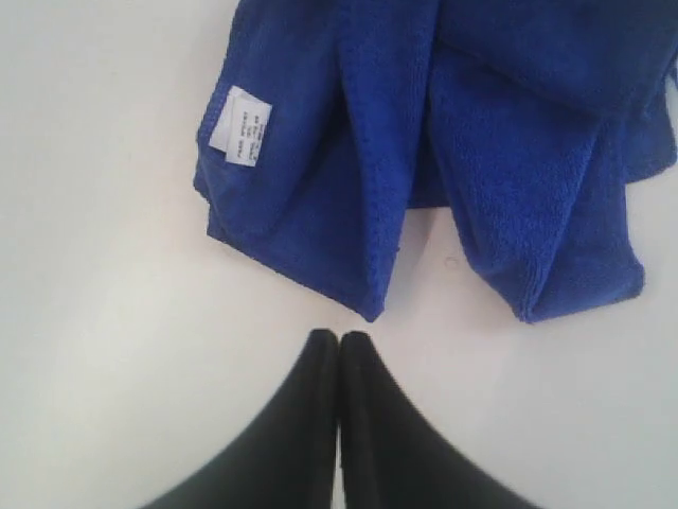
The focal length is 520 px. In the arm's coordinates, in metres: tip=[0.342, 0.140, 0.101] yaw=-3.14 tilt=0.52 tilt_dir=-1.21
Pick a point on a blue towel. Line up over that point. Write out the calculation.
Blue towel: pixel (404, 110)
Where the gripper would land: (376, 340)
Gap right in the image ≈ 0.012 m
Gap up in the image ≈ 0.089 m
Image right, in the arm's axes = (cos(yaw), sin(yaw)) = (cos(-3.14), sin(-3.14)) = (-1.000, -0.002)
Image up, in the arm's axes = (-sin(yaw), cos(yaw)) = (0.002, -1.000)
Move = gap right × image right + gap up × image up = 0.012 × (-1.000, -0.002) + 0.089 × (0.002, -1.000) = (-0.012, -0.089) m
Target = tip + move = (0.342, 0.140) + (-0.012, -0.089) = (0.330, 0.051) m
Length of the move = √((-0.012)² + (-0.089)²) = 0.090 m
Already lined up (within 0.02 m)? 0.090 ≥ 0.02, so no
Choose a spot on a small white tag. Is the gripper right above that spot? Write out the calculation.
Small white tag: pixel (238, 133)
Where the gripper would land: (376, 340)
Gap right in the image ≈ -0.051 m
Gap up in the image ≈ 0.079 m
Image right, in the arm's axes = (cos(yaw), sin(yaw)) = (cos(-3.14), sin(-3.14)) = (-1.000, -0.002)
Image up, in the arm's axes = (-sin(yaw), cos(yaw)) = (0.002, -1.000)
Move = gap right × image right + gap up × image up = -0.051 × (-1.000, -0.002) + 0.079 × (0.002, -1.000) = (0.051, -0.079) m
Target = tip + move = (0.342, 0.140) + (0.051, -0.079) = (0.393, 0.061) m
Length of the move = √(0.051² + (-0.079)²) = 0.094 m
Lined up (within 0.02 m)? 0.094 ≥ 0.02, so no
